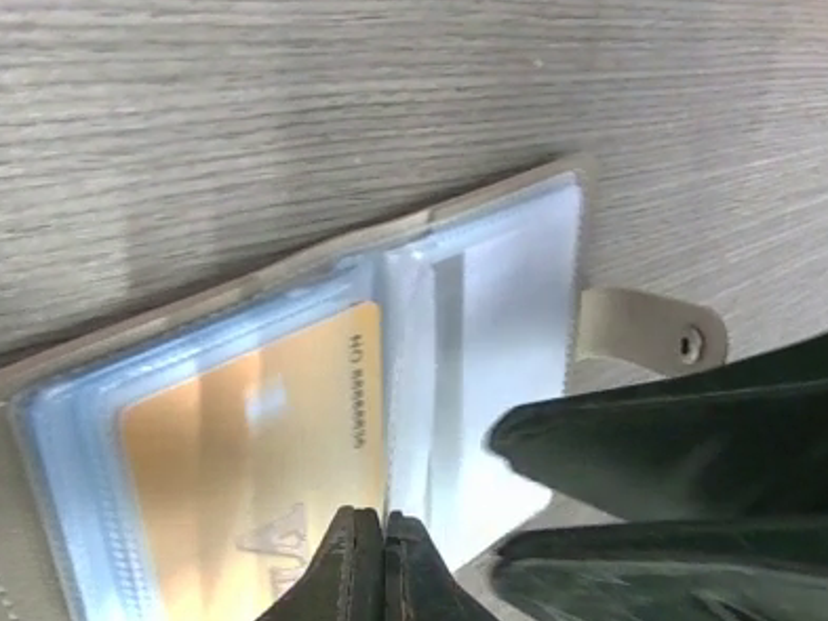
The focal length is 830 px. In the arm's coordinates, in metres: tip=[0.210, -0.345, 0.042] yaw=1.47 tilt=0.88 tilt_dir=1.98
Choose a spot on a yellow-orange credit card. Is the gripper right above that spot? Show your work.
Yellow-orange credit card: pixel (249, 453)
Spot straight below the gripper: (296, 483)
Offset right in the picture ≈ -0.010 m
Offset up in the picture ≈ 0.011 m
Picture right, in the arm's axes = (cos(yaw), sin(yaw)) = (cos(1.47), sin(1.47)) = (0.101, 0.995)
Picture up, in the arm's axes = (-sin(yaw), cos(yaw)) = (-0.995, 0.101)
Move = offset right × picture right + offset up × picture up = -0.010 × (0.101, 0.995) + 0.011 × (-0.995, 0.101) = (-0.012, -0.009) m
New position = tip + move = (0.210, -0.345) + (-0.012, -0.009) = (0.198, -0.354) m
Distance to move = √((-0.012)² + (-0.009)²) = 0.015 m
Lined up (within 0.02 m)? 0.015 < 0.02, so yes
